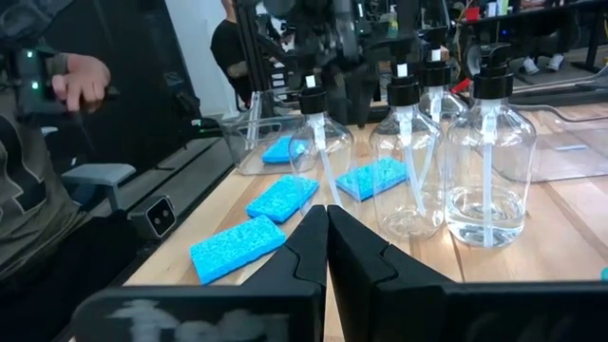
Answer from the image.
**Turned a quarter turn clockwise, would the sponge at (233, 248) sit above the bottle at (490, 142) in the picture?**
yes

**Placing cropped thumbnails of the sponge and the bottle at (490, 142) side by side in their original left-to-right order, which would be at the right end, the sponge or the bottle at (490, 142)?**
the bottle

